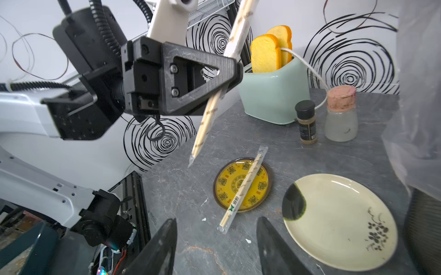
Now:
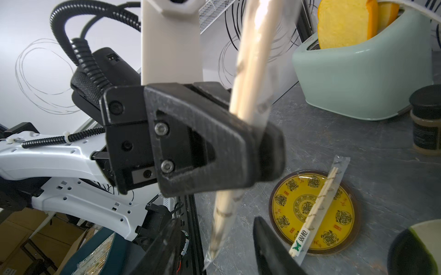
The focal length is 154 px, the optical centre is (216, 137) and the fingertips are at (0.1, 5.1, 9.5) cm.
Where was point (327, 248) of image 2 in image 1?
[251, 206]
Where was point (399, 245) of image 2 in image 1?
[287, 193]
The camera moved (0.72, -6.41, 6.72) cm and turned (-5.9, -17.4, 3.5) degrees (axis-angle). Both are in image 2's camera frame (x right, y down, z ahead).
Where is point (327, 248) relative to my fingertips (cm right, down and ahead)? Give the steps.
Match in image 1: (251, 206)
Lens distortion: small
Corrected for the turn = (251, 206) rotated by (5.9, 17.4, -3.5) degrees = (307, 191)
Parallax in y = 191 - 248 = -57 px
Pixels from centre = 191 - 137 = 54 px
Depth = (focal length * move down - pixels from centre * move ahead) / parallax = (154 * (-6.41) - 54 * 6.72) / (-57) = (-987.14 - 362.88) / (-57) = -1350.02 / (-57) = 23.7 cm
Right of the camera ~ 17.2 cm
Down from the camera ~ 16.1 cm
Offset = (right, down, depth) - fingertips = (17.2, 16.1, 23.7) - (0.1, 5.1, 9.5) = (17.1, 11.0, 14.2) cm
Is that point where the fingertips would close? no
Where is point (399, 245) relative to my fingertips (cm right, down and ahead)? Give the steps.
Match in image 1: (287, 193)
Lens distortion: small
Corrected for the turn = (287, 193) rotated by (5.9, 17.4, -3.5) degrees = (355, 179)
Parallax in y = 179 - 245 = -66 px
Pixels from centre = 179 - 137 = 42 px
Depth = (focal length * move down - pixels from centre * move ahead) / parallax = (154 * (-6.41) - 42 * 6.72) / (-66) = (-987.14 - 282.24) / (-66) = -1269.38 / (-66) = 19.2 cm
Right of the camera ~ 22.9 cm
Down from the camera ~ 12.6 cm
Offset = (right, down, depth) - fingertips = (22.9, 12.6, 19.2) - (0.1, 5.1, 9.5) = (22.8, 7.5, 9.7) cm
Is that point where the fingertips would close? no
